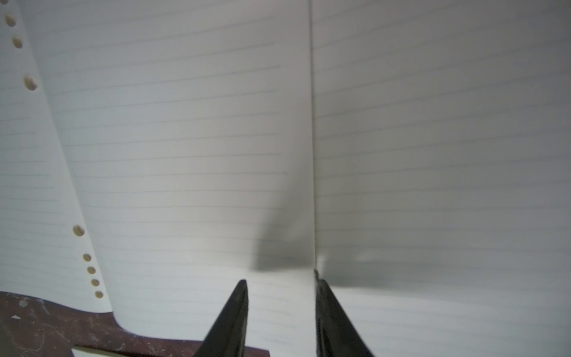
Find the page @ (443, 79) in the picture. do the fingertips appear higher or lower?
The fingertips are lower in the picture.
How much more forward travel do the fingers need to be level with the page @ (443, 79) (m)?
Around 0.013m forward.
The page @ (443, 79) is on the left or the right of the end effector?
I'm going with right.
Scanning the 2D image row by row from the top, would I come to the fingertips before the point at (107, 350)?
Yes.
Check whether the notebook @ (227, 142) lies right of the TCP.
No
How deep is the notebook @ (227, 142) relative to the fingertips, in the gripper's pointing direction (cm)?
Around 2.6cm to go.
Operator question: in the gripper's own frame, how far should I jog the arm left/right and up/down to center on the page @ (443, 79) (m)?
Go 0.055m right and 0.085m up.
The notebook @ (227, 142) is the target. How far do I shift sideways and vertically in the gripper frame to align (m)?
Go 0.026m left and 0.060m up.
